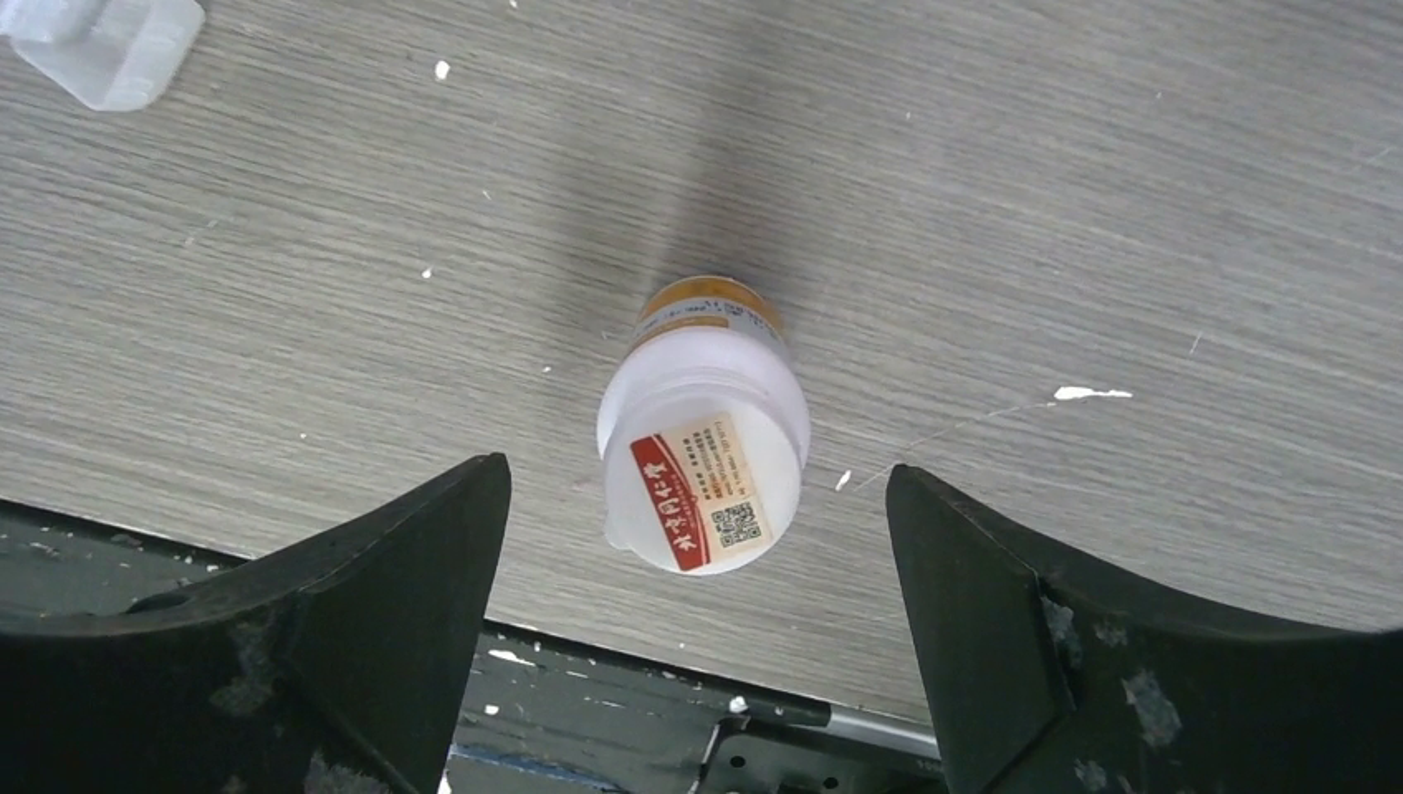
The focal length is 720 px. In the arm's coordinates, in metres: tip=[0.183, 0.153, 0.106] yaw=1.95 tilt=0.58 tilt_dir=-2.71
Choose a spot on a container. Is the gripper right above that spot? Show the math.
Container: pixel (703, 409)
Going straight down, the gripper lands at: (690, 480)
Gap right in the image ≈ 0.003 m
Gap up in the image ≈ 0.018 m
Image right, in the arm's axes = (cos(yaw), sin(yaw)) = (cos(1.95), sin(1.95)) = (-0.370, 0.929)
Image up, in the arm's axes = (-sin(yaw), cos(yaw)) = (-0.929, -0.370)
Move = gap right · image right + gap up · image up = 0.003 · (-0.370, 0.929) + 0.018 · (-0.929, -0.370) = (-0.018, -0.004) m
Goal = tip + move = (0.183, 0.153) + (-0.018, -0.004) = (0.165, 0.149) m
Distance to move = √((-0.018)² + (-0.004)²) = 0.018 m
Lined up (within 0.02 m)? 0.018 < 0.02, so yes
